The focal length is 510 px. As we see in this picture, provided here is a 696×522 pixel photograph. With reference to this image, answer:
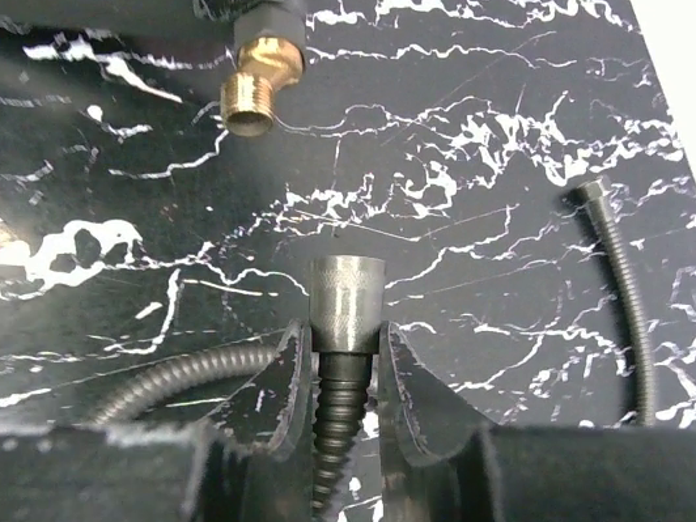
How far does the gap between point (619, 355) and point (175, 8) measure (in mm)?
350

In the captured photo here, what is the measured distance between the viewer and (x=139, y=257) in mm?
222

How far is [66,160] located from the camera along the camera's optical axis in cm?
21.7

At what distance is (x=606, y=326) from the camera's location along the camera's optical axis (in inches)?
14.25

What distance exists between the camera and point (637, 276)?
1.296 ft

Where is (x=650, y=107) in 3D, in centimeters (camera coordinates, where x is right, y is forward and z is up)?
(28.2, 46.8, 14.3)

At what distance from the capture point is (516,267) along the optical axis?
332 mm

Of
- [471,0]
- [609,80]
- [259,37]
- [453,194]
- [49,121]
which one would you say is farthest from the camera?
[609,80]

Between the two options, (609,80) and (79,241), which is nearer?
(79,241)

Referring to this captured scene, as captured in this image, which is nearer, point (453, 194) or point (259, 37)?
point (259, 37)

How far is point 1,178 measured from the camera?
20.4 centimetres

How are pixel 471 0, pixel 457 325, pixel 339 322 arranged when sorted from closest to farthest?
pixel 339 322 → pixel 457 325 → pixel 471 0

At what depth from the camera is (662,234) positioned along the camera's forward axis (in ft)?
1.40

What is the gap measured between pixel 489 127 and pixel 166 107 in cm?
21.4

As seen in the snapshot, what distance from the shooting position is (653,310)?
0.40 metres

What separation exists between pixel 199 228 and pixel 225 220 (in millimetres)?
13

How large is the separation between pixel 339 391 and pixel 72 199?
0.15 metres

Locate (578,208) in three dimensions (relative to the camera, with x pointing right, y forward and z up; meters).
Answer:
(0.173, 0.379, 0.039)

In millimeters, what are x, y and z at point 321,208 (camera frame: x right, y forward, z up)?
(-14, 272, 28)

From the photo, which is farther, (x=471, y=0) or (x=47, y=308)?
(x=471, y=0)

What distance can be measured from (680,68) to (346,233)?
41.6 centimetres

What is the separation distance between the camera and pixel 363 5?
0.32m

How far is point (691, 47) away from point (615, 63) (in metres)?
0.08
